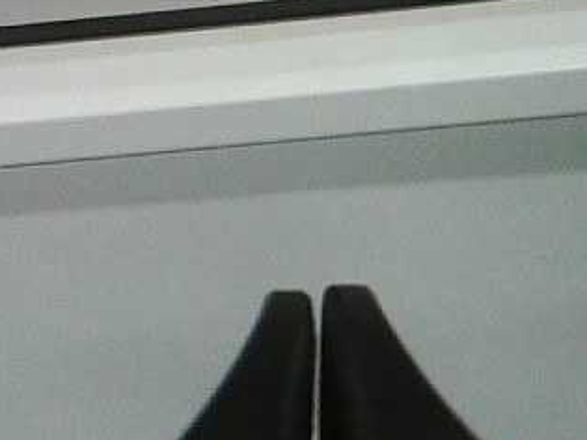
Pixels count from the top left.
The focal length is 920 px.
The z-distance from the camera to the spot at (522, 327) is 386 mm.
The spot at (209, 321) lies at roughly 392 mm from the camera.
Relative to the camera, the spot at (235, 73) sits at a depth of 340 mm.
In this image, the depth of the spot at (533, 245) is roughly 363 mm.
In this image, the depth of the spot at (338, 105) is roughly 328 mm.
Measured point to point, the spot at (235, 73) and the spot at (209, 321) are 111 mm apart.
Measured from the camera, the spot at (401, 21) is 349 mm away.
